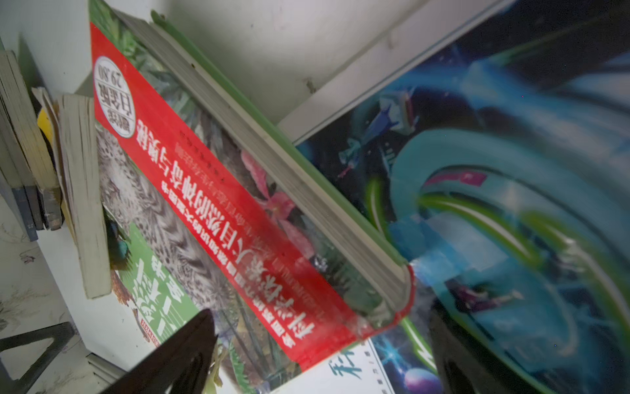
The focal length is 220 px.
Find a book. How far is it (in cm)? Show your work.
Location: (292, 297)
Edge pixels: (91, 23), (341, 349)
Span in pixels = √((341 − 91)² + (349 − 23)²) = 411 px
Actual span ≈ 18.1 cm
Depth = focal length × actual span / span in pixels = 220 × 18.1 / 411 = 9.7 cm
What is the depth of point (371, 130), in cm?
9.4
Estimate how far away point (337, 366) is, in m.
0.14
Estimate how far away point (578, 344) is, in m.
0.08
